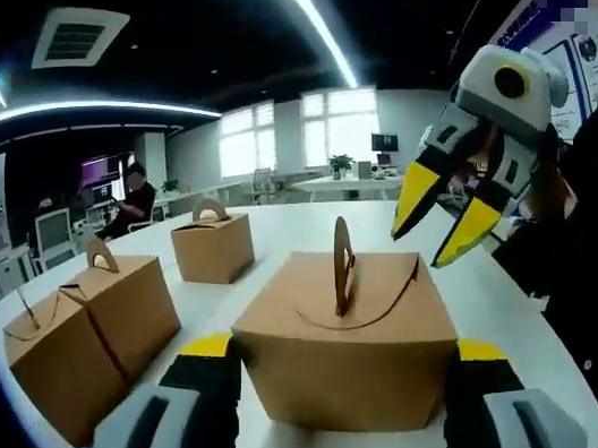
For the white table at (501, 291) versus the brown paper box at (348, 336), closer to the camera is the brown paper box.
Between the upright handle at (342, 266) and the point at (198, 335), the more distant from the lens is the point at (198, 335).
The point at (223, 139) sits 5.315 m from the camera.
The distance of the brown paper box at (348, 336) from the point at (223, 139) is about 5.922 m.
The point at (329, 63) appears at a camera distance of 3.363 m.
As for the point at (466, 258) and the point at (215, 145), the farther away is the point at (215, 145).
The camera is separated from the point at (333, 68) by 3.491 m.
